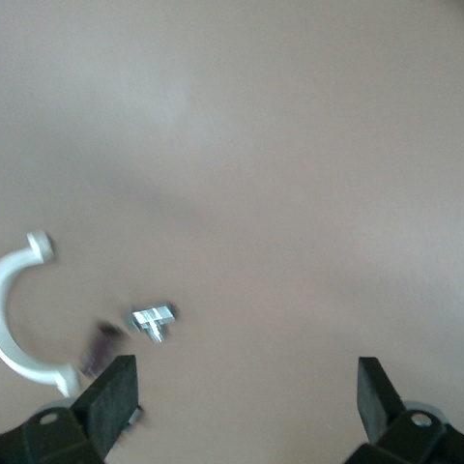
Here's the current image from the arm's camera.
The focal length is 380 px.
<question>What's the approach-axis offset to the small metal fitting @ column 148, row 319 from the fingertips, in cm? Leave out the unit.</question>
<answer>28.5</answer>
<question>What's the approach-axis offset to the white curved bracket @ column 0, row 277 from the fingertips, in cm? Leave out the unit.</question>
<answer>29.3</answer>
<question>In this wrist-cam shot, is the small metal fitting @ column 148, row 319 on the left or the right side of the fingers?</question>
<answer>left</answer>
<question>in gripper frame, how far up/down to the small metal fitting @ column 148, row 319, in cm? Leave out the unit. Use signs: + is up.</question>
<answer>-6.4</answer>
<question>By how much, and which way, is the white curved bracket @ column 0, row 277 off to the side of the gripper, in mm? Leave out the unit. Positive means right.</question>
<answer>-324</answer>
